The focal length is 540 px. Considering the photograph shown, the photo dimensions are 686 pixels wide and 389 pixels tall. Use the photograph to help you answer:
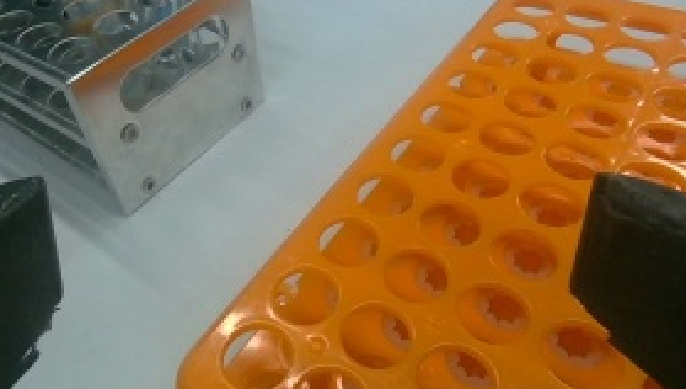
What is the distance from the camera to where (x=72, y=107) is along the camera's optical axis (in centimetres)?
19.3

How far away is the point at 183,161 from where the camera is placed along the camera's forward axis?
25.2 centimetres

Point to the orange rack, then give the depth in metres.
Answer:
[517, 274], 0.156 metres

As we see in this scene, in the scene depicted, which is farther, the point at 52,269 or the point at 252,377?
the point at 252,377

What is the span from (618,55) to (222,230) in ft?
0.58

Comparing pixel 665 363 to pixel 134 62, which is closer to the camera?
pixel 665 363

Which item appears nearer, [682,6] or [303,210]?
[303,210]

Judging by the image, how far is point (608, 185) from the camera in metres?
0.08

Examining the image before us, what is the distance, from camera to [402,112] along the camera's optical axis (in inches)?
8.06

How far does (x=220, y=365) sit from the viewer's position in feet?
0.45

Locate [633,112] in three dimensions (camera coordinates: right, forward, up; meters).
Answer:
(0.100, 0.200, 0.029)

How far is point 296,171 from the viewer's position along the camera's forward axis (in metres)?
0.25

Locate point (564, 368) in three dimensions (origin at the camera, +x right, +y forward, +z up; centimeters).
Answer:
(5.4, 13.8, -4.3)

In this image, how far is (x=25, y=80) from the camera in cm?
21.5

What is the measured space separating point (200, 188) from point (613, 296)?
0.646ft

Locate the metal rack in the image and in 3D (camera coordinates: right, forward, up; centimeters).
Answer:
[163,99], at (-7.9, 22.7, 4.2)

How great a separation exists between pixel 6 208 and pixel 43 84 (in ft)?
0.57

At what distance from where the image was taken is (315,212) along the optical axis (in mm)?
172
